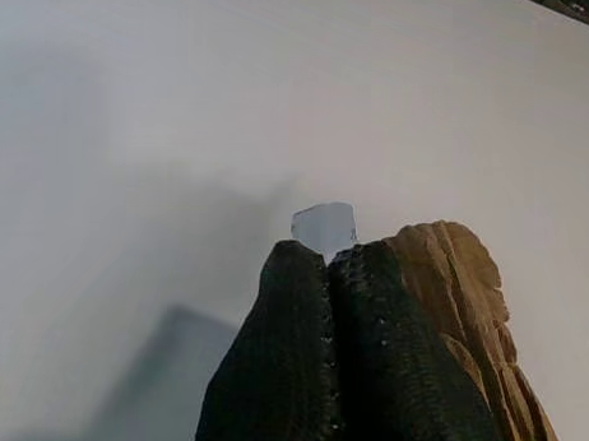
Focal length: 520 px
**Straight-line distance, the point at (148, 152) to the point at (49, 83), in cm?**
Approximately 5.6cm

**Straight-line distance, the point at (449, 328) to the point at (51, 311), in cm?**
Approximately 11.8cm

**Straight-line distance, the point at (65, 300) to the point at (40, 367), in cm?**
Approximately 2.3cm

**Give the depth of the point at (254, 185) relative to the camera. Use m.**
Approximately 0.224m

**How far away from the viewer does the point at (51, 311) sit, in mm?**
Approximately 158mm

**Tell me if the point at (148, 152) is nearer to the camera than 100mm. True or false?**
False

